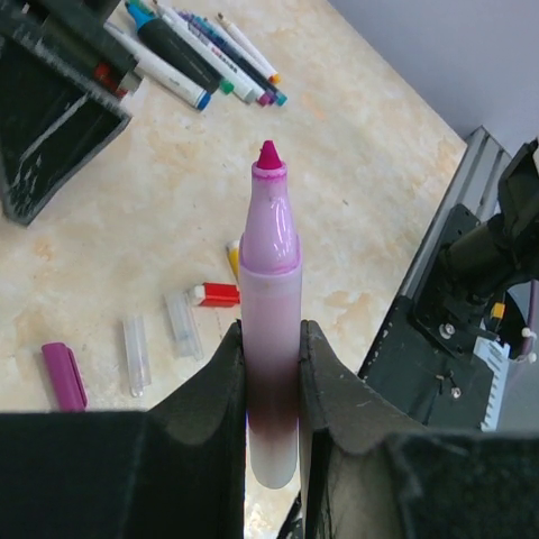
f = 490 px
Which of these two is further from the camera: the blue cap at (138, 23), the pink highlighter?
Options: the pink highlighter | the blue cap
the blue cap
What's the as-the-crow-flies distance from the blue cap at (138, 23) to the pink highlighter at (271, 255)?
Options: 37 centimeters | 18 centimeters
37 centimeters
